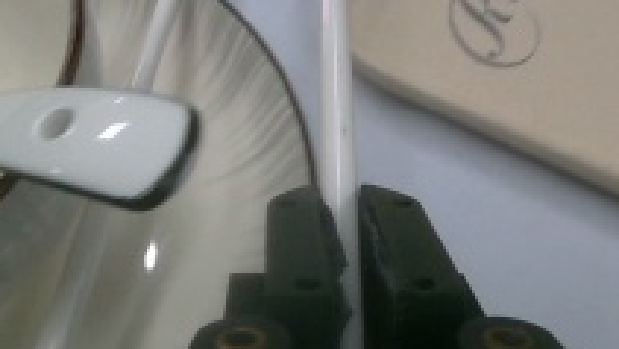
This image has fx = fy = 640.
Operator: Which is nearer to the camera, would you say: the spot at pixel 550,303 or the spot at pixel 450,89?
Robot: The spot at pixel 550,303
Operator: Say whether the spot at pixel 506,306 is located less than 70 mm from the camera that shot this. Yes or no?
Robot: No
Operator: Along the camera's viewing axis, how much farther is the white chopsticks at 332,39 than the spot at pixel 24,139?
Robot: 76 mm
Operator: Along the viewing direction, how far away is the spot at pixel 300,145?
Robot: 148 mm
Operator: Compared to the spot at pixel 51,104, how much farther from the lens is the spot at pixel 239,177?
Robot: 75 mm
